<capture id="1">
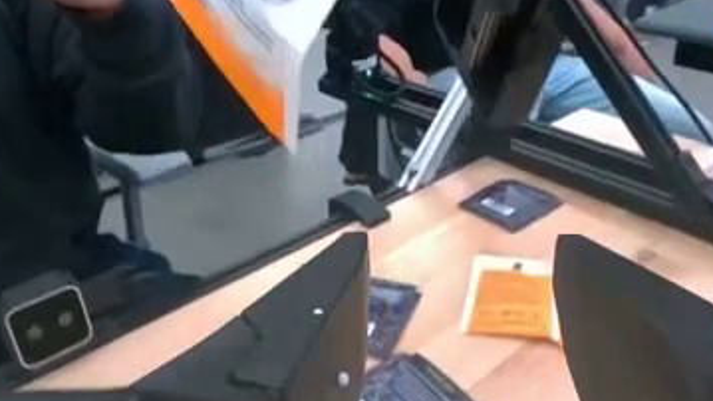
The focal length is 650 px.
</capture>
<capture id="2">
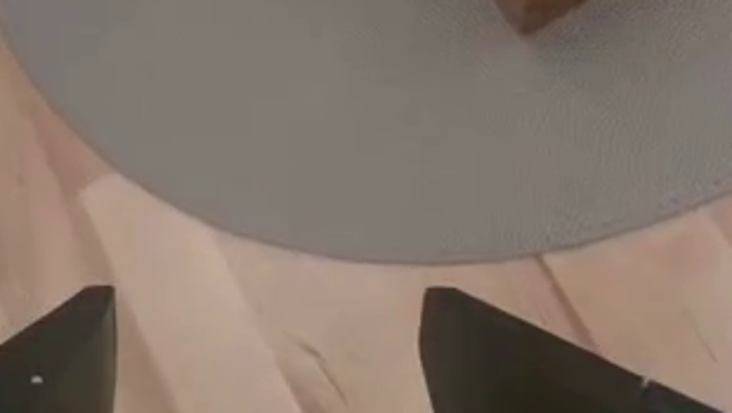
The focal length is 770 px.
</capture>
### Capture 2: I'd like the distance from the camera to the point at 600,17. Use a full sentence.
The depth of the point at 600,17 is 25.8cm.

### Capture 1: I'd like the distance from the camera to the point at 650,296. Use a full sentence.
The camera depth at the point at 650,296 is 7.8cm.

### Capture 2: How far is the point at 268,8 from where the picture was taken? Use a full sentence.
Looking through the camera, the point at 268,8 is about 27.6cm away.

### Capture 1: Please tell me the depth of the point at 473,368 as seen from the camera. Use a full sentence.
The distance between the lens and the point at 473,368 is 40.7cm.

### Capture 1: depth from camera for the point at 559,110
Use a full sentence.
The point at 559,110 sits 79.2cm from the camera.

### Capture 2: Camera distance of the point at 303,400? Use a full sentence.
The point at 303,400 appears at a camera distance of 26.3cm.

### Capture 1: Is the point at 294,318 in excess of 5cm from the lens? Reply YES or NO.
YES

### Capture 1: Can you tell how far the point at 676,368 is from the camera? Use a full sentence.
The image puts the point at 676,368 at a depth of 6.9cm.

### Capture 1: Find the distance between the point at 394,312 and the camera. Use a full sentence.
The distance between the lens and the point at 394,312 is 45.2cm.

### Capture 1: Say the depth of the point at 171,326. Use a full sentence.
The z-distance from the camera to the point at 171,326 is 46.0cm.

